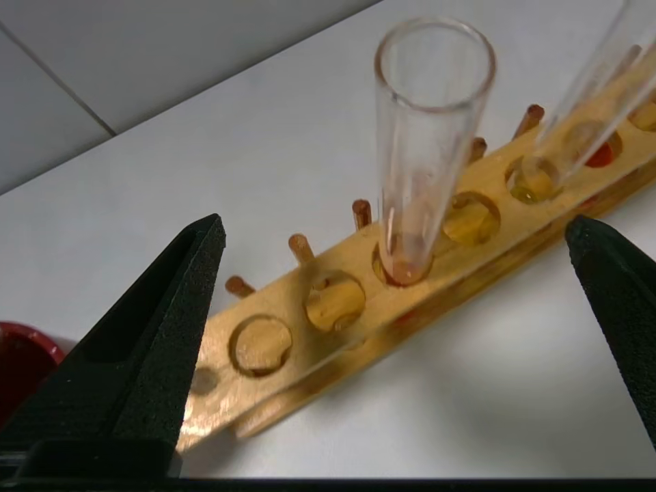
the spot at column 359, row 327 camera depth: 15.4 cm
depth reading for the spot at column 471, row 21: 30.5 cm
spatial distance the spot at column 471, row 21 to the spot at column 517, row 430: 26.9 cm
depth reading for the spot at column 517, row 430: 21.1 cm
